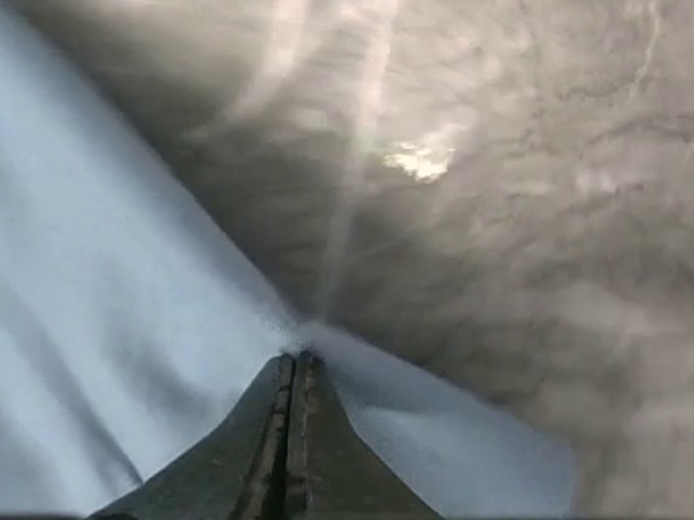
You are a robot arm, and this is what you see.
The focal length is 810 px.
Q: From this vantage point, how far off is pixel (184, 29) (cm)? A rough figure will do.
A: ~17 cm
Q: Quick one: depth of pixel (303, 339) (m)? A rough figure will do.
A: ~0.18 m
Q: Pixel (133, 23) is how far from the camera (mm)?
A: ~179 mm
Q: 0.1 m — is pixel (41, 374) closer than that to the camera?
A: no
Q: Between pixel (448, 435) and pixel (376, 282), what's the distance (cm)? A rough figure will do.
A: ~4 cm
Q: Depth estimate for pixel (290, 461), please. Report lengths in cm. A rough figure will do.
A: ~10 cm
